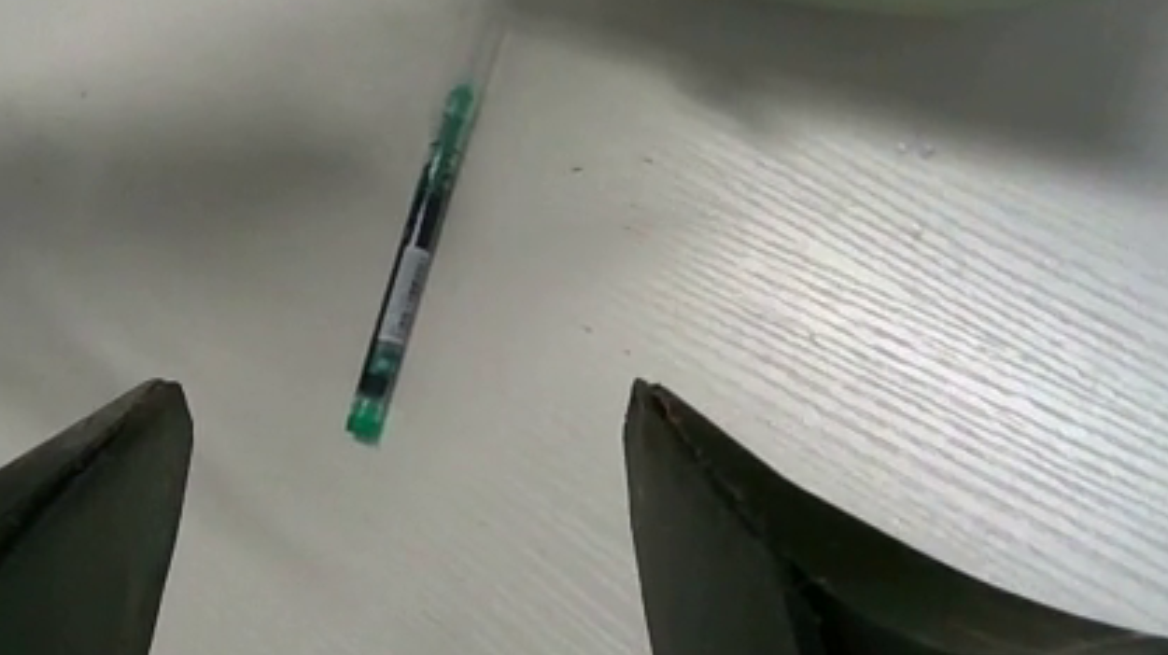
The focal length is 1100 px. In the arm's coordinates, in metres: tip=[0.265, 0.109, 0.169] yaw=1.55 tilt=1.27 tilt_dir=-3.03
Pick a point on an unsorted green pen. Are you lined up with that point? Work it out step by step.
Unsorted green pen: at (413, 256)
Going straight down, the gripper lands at: (666, 547)
Error right in the image ≈ -0.070 m
Error up in the image ≈ 0.090 m
Image right, in the arm's axes = (cos(yaw), sin(yaw)) = (cos(1.55), sin(1.55)) = (0.021, 1.000)
Image up, in the arm's axes = (-sin(yaw), cos(yaw)) = (-1.000, 0.021)
Move = error right * image right + error up * image up = -0.070 * (0.021, 1.000) + 0.090 * (-1.000, 0.021) = (-0.091, -0.068) m
Goal = tip + move = (0.265, 0.109) + (-0.091, -0.068) = (0.174, 0.041) m
Distance to move = sqrt((-0.091)^2 + (-0.068)^2) = 0.114 m
Lined up (within 0.02 m)? 0.114 >= 0.02, so no
